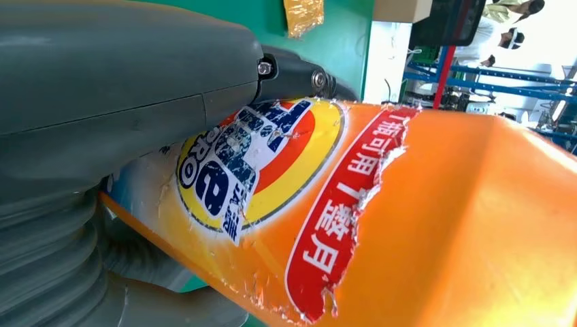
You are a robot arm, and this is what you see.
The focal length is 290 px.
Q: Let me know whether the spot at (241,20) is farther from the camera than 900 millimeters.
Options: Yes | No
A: No
